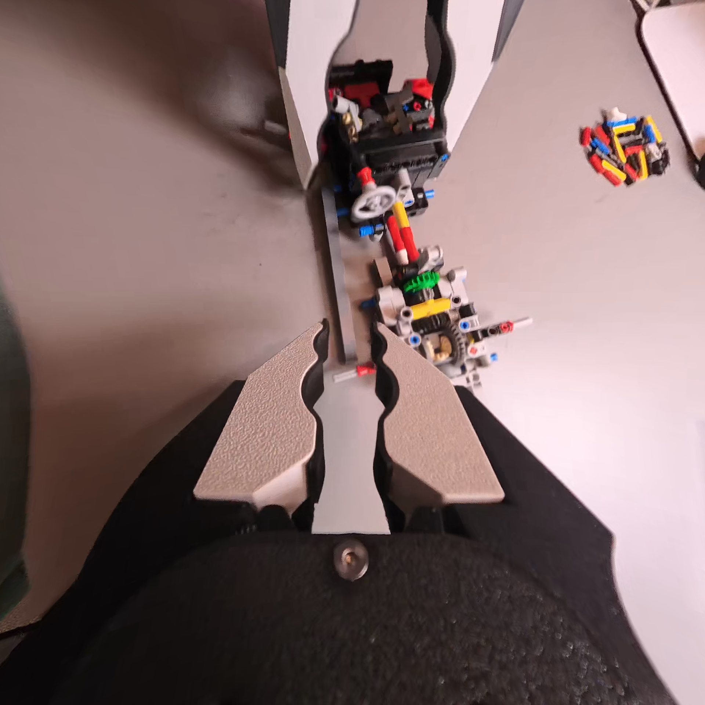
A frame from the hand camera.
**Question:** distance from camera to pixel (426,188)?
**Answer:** 8.5 in.

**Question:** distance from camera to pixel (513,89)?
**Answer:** 9.5 in.

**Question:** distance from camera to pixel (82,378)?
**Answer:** 6.5 in.

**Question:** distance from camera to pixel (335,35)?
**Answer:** 4.9 in.

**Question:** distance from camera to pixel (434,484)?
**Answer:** 2.6 in.

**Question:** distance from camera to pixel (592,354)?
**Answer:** 8.7 in.

